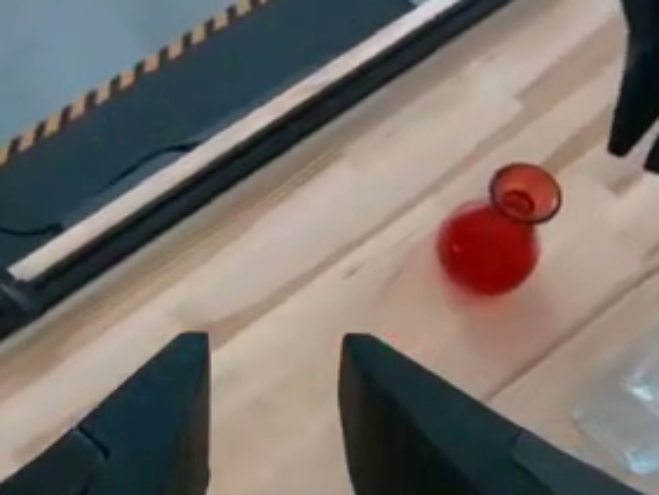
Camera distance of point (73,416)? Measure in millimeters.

It's about 493 millimeters away.

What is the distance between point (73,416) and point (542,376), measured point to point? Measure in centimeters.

Close to 30.3 centimeters.

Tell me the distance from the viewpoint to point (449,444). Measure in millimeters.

74 millimeters or so.

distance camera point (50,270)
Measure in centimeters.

That's 51.9 centimeters.

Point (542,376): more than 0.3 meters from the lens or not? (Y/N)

Y

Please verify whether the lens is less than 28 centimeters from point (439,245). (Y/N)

N

